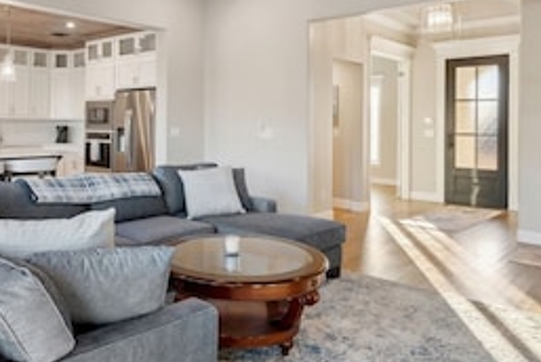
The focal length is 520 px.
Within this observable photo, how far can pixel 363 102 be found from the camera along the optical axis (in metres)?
7.79

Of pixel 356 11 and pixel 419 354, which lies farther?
pixel 356 11

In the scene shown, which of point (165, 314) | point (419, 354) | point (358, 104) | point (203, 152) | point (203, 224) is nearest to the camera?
point (165, 314)

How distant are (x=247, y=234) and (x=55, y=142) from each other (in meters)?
6.45

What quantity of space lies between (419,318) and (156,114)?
12.3ft

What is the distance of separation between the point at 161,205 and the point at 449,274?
2.47 meters

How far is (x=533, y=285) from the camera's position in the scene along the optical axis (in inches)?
177

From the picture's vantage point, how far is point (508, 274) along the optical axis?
477 cm

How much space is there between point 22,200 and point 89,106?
4682mm

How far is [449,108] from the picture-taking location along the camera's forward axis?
333 inches

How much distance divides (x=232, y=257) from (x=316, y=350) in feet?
2.19

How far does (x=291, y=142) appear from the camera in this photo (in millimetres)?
5962

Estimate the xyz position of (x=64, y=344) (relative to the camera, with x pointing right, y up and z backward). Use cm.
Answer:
(-61, -46, -148)

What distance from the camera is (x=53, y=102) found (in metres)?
8.70

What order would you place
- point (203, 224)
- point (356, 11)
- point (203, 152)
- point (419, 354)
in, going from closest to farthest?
point (419, 354) < point (203, 224) < point (356, 11) < point (203, 152)

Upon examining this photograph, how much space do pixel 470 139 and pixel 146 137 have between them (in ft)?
15.9

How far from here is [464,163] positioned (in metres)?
8.35

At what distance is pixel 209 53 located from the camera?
253 inches

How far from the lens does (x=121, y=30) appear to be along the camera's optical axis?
7203 millimetres

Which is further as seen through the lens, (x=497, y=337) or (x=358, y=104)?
(x=358, y=104)

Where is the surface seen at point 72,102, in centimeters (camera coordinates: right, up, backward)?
(-350, 140, -859)

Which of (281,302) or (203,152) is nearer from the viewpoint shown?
(281,302)

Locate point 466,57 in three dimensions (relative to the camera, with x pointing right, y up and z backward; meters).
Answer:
(2.86, 1.91, -8.20)
